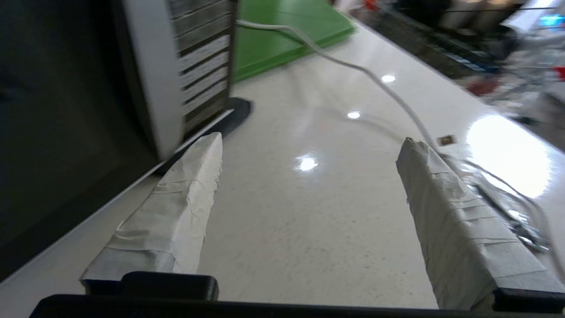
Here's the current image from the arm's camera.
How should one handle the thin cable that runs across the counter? Lift it gently without pulling sharply, so that neither the cable nor anything attached to it is strained.
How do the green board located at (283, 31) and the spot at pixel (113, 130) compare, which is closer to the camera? spot at pixel (113, 130)
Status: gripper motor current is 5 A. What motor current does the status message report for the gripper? The status message reports a gripper motor current of 5 A.
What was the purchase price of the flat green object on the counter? The photo cannot show its price.
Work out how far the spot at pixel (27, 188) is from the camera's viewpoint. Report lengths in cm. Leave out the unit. 19.9
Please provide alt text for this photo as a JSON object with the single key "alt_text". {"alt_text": "Two tape-wrapped gripper fingers above a glossy pale counter, with a flat green object and a thin cable beyond."}
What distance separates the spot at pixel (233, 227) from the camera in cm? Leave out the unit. 34.2
